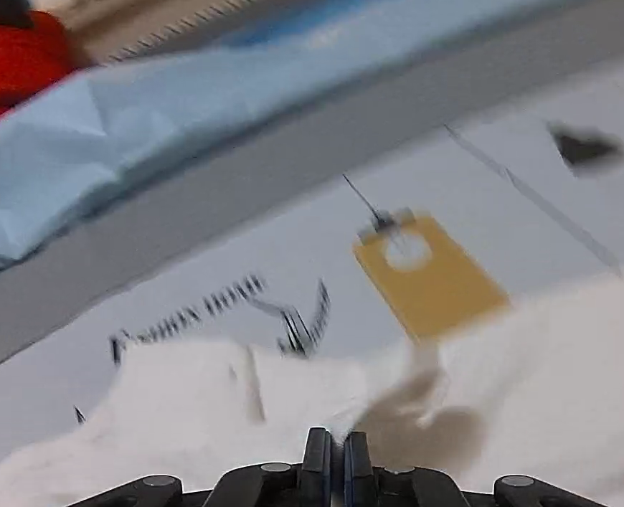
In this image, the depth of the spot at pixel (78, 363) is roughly 0.376 m.
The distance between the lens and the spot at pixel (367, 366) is 0.288 m.
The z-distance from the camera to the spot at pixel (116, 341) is 0.377 m.
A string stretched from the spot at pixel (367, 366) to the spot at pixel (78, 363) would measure 0.226 m.
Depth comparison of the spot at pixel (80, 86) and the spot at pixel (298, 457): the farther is the spot at pixel (80, 86).
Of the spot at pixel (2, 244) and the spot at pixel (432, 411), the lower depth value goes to the spot at pixel (432, 411).
